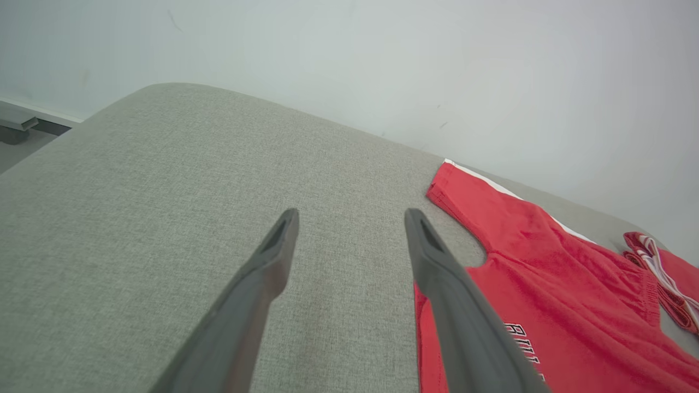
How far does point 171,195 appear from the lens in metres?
0.214

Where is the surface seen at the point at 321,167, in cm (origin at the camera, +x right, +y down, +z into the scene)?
(-2.9, -2.4, 29.5)

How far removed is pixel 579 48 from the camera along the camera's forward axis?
49.1 cm

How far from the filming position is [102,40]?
482 millimetres

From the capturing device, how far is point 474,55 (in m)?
0.503

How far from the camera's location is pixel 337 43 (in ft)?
1.614

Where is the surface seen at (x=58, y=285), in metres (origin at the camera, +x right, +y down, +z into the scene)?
(-0.170, 0.056, 0.148)

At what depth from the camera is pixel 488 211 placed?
325 millimetres

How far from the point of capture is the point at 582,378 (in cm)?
20.0

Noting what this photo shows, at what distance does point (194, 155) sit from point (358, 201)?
16.4cm

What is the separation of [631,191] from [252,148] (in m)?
0.976

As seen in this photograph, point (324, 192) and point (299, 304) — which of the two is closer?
point (299, 304)

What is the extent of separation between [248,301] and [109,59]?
68.1 centimetres

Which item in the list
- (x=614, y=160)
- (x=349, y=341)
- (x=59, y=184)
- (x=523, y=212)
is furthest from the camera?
(x=614, y=160)

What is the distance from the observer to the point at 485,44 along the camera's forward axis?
19.30 inches

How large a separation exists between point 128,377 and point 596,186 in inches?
37.91

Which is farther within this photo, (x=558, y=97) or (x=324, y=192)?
(x=558, y=97)

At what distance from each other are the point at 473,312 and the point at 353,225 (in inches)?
7.21

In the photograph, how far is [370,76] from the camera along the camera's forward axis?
1.731 feet

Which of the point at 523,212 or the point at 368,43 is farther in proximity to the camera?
the point at 368,43

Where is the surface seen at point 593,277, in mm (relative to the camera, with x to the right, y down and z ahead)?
(262, 94, 274)

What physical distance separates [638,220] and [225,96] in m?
1.145

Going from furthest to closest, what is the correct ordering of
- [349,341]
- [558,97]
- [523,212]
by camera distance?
[558,97] → [523,212] → [349,341]
